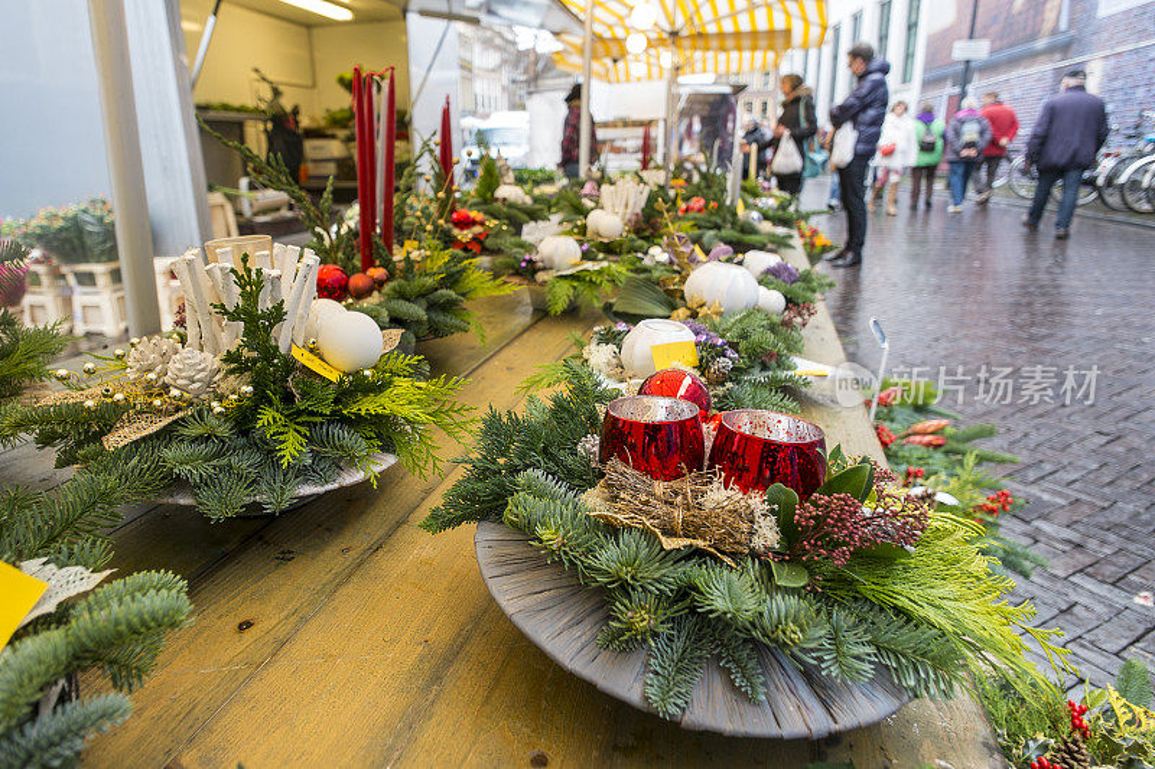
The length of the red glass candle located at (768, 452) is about 3.3 in.
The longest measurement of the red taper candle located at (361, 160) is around 10.7 in.
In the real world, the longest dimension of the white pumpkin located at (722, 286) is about 4.2 in.
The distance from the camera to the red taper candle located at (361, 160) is 44.6 in.
